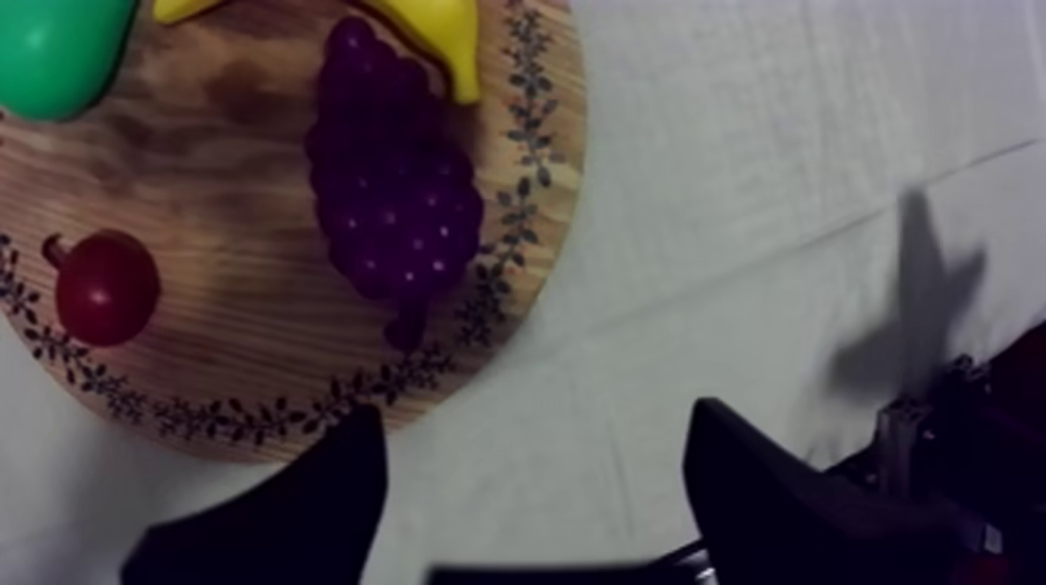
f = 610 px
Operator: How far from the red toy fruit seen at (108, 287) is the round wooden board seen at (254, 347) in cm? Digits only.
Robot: 7.9
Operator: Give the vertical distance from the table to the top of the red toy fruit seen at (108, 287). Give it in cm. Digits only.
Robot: 4.9
